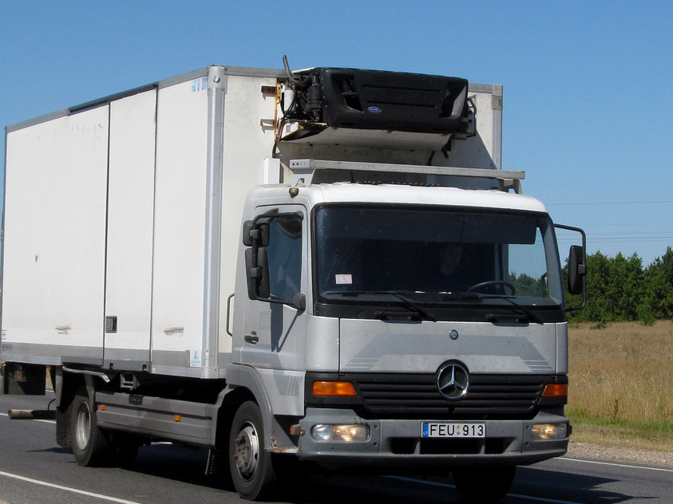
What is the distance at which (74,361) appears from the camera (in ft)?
39.9

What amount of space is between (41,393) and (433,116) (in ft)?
22.7

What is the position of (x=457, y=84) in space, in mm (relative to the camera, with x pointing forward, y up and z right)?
(9934, 1549, 1116)

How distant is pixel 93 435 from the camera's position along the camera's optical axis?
12.2 m

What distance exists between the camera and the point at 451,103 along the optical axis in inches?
392

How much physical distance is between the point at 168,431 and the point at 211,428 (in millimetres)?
946

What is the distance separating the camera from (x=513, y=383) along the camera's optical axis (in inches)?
344

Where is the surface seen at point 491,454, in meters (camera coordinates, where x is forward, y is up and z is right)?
(8.67, -1.63, 1.24)

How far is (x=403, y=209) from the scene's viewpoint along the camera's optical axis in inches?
346

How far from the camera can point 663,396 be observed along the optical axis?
62.3 ft

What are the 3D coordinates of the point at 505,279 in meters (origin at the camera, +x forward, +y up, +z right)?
(8.90, -0.23, 1.40)

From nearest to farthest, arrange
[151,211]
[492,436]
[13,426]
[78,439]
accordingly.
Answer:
[492,436] < [151,211] < [78,439] < [13,426]

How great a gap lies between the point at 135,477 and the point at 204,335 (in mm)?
2804

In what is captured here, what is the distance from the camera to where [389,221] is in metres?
8.68

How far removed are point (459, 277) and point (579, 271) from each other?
111 centimetres

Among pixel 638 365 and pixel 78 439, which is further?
pixel 638 365

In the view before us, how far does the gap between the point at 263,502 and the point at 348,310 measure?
2149 mm

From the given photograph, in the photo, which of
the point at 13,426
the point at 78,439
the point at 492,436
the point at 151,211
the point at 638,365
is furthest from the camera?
the point at 638,365

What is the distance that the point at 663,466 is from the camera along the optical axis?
13603 millimetres

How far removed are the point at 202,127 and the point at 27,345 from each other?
4.93 metres

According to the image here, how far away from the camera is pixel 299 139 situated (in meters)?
9.58

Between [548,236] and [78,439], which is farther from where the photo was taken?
[78,439]

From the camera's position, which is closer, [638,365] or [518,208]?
[518,208]
